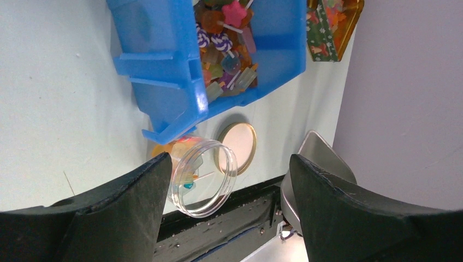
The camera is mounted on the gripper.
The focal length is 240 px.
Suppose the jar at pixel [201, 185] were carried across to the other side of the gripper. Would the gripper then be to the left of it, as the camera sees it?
yes

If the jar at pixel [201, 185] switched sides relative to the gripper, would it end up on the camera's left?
no

